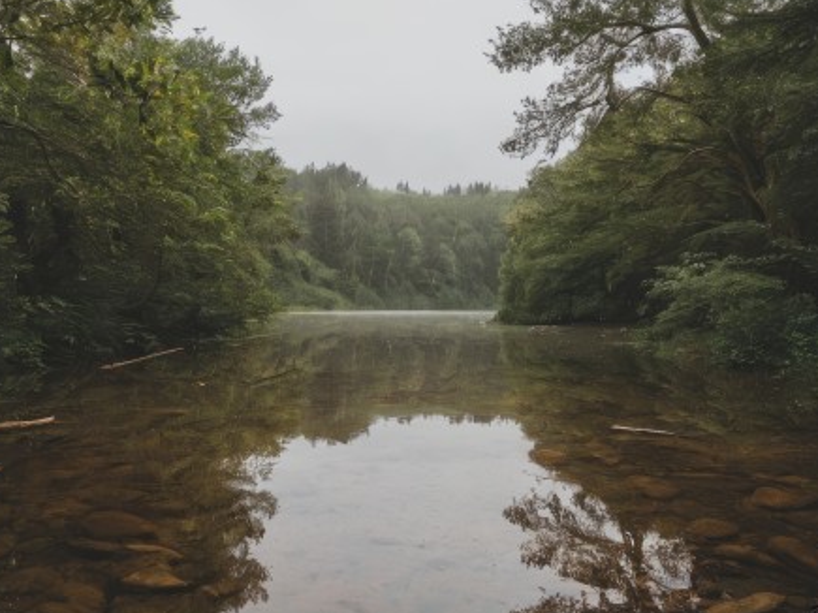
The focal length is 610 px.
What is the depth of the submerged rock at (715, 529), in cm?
352.3
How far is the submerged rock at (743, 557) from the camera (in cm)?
318.0
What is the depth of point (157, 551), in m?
3.270
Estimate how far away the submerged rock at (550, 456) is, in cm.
537.1
